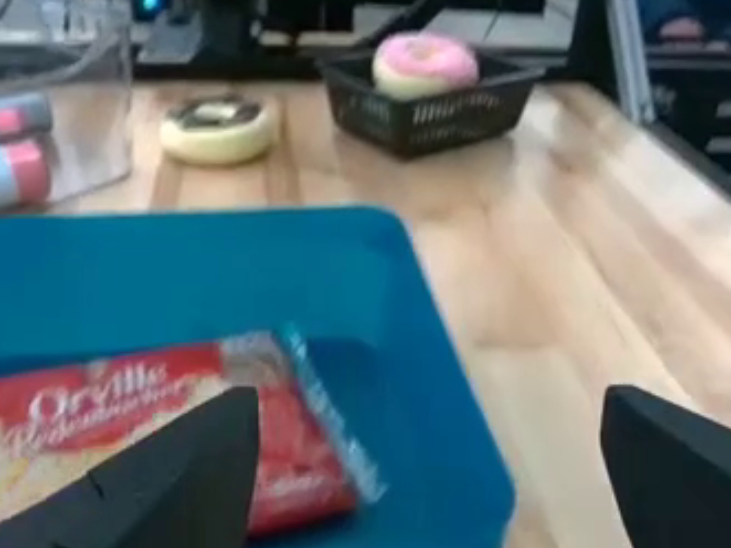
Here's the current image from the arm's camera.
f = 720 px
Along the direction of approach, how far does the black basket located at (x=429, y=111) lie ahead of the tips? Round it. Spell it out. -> forty-four centimetres
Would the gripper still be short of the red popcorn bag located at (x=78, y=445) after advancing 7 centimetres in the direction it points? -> yes
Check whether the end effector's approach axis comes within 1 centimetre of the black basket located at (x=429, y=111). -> no
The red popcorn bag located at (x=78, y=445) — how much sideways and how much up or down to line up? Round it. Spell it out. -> left by twelve centimetres and down by nine centimetres
